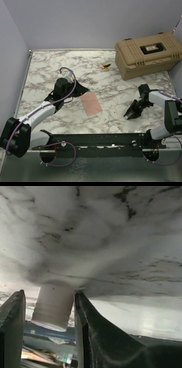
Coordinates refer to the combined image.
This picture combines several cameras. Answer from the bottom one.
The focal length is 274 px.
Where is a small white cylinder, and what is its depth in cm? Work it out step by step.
Position in the image: (52, 308)
Edge pixels: (36, 300), (71, 310)
Apparent span = √((71 - 36)² + (310 - 300)²) = 36 px
Physical span ≈ 1.9 cm
Depth = focal length × physical span / apparent span = 274 × 1.9 / 36 = 14.5 cm
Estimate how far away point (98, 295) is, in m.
0.140
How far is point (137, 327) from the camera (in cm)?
19.1
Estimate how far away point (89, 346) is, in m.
0.097
